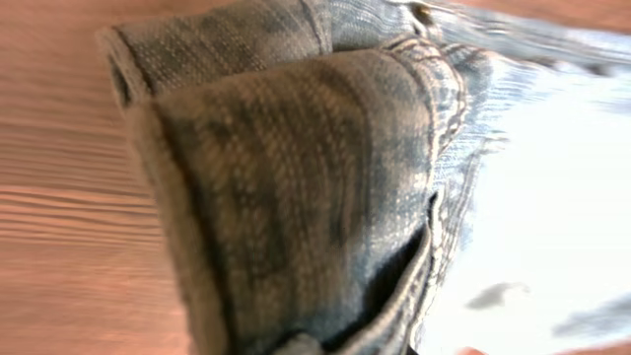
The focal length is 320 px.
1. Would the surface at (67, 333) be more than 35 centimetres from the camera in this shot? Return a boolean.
false
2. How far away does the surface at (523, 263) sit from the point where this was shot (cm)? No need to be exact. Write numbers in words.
twenty-seven centimetres
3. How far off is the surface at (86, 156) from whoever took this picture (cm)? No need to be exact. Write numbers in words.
twenty-one centimetres
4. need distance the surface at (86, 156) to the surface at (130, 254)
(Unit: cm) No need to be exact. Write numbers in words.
eight centimetres
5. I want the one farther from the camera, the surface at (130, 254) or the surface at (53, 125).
the surface at (130, 254)
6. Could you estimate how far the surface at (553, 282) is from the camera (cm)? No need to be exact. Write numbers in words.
twenty-eight centimetres
